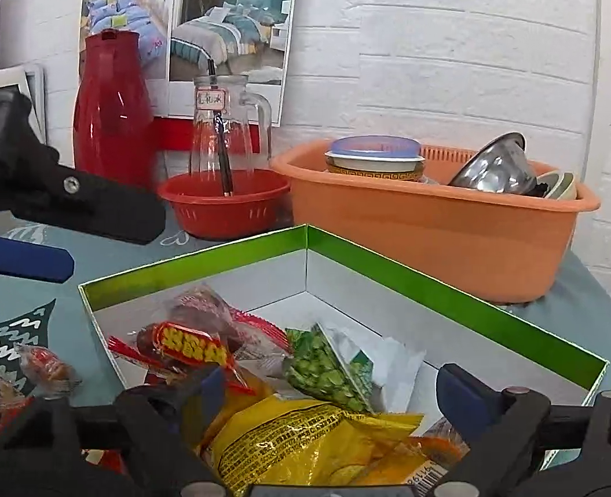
**Question:** Which of these two is further from the camera: the spot at pixel column 185, row 393, the spot at pixel column 392, row 437?
A. the spot at pixel column 392, row 437
B. the spot at pixel column 185, row 393
**Answer:** A.

**Question:** Which would the camera see as farther away: the spot at pixel column 449, row 112 or the spot at pixel column 477, row 165?
A. the spot at pixel column 449, row 112
B. the spot at pixel column 477, row 165
**Answer:** A.

**Question:** Distance of the spot at pixel column 449, row 112 relative to the spot at pixel column 392, row 437?
A. 50 cm
B. 104 cm
**Answer:** A.

**Question:** I need the actual distance from the spot at pixel column 291, row 242 to the spot at pixel column 304, row 419, not the on-screen one.
A. 22 cm
B. 14 cm
C. 8 cm
**Answer:** A.

